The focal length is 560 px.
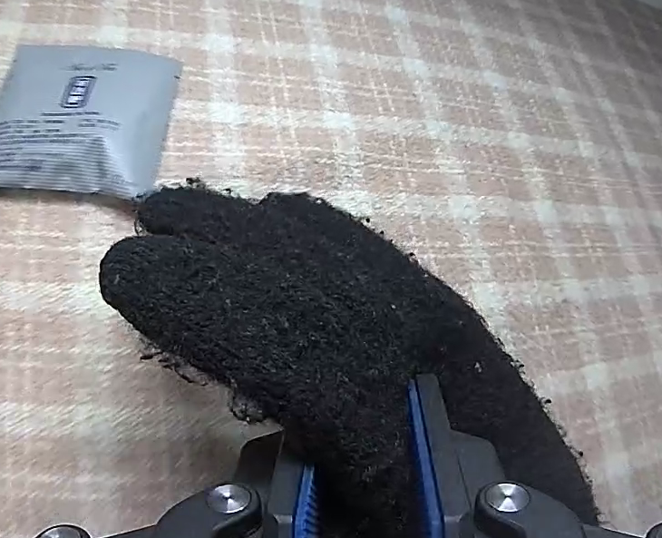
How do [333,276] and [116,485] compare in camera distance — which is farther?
[116,485]

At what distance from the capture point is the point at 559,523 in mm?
67

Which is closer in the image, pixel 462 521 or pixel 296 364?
pixel 462 521

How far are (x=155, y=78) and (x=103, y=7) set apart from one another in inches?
2.16

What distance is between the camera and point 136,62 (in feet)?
0.67

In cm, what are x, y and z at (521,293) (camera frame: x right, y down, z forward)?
(7.7, 1.0, 21.7)

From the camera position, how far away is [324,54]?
0.790ft

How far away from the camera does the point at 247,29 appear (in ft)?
0.77

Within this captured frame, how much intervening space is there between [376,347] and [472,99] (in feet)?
0.62

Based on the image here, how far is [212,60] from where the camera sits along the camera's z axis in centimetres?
22.1

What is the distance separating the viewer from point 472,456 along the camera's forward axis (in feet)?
0.29

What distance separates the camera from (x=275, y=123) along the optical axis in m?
0.22

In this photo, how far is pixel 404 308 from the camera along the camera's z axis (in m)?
0.12

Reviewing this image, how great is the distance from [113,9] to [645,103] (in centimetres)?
32.5

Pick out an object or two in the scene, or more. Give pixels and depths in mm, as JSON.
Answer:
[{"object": "grey flat pouch", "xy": [75, 122], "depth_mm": 177}, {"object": "pink plaid cloth", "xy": [560, 153], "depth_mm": 264}, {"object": "black fuzzy glove", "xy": [316, 317], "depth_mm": 107}]

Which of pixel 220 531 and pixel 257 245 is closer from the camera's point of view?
pixel 220 531

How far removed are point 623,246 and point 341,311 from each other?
0.657ft

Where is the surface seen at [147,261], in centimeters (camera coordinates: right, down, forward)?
(-3.5, -0.1, 10.2)
